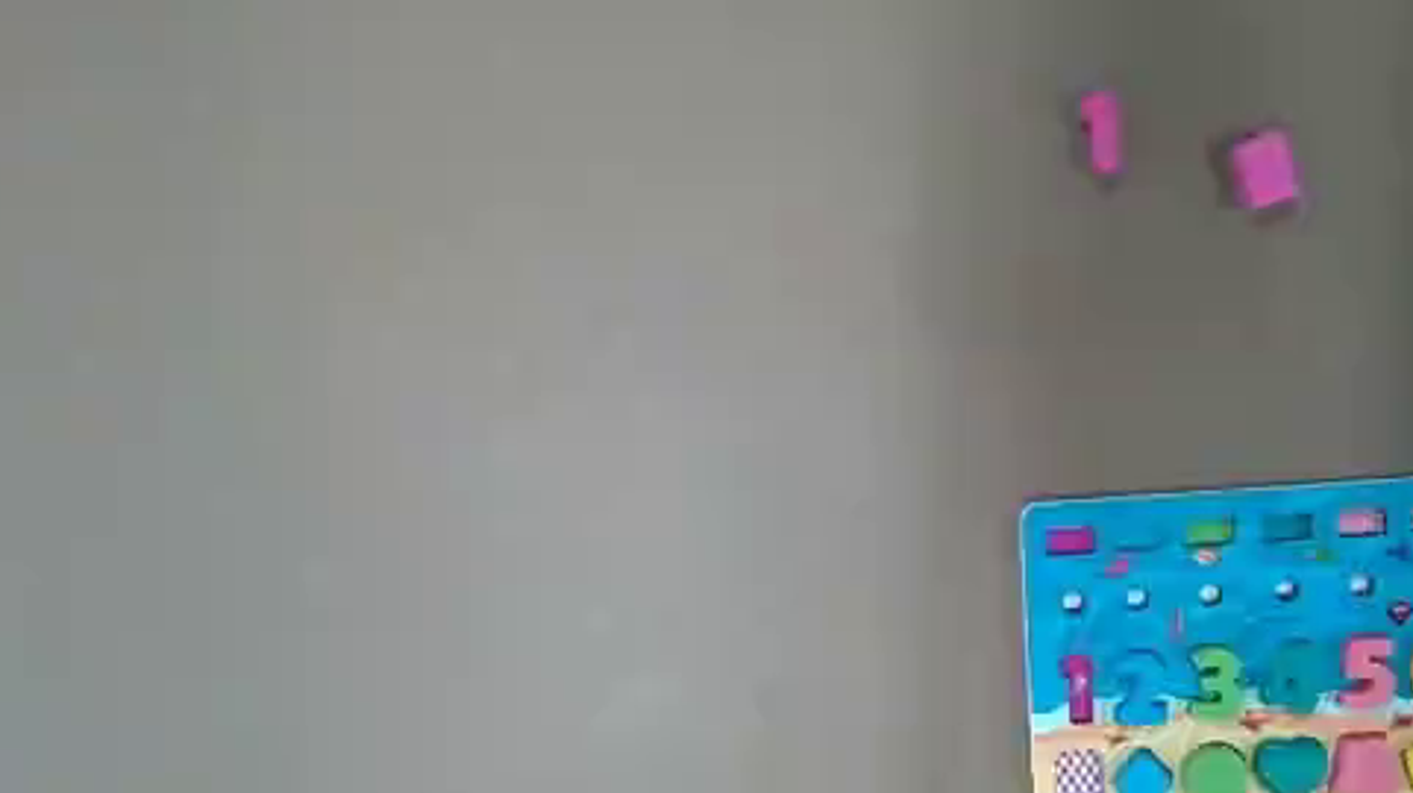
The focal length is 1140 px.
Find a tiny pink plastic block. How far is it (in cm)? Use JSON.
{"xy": [1264, 171], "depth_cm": 54.6}
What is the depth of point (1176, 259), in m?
0.56
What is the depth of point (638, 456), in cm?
58.7
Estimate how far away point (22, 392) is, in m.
0.59
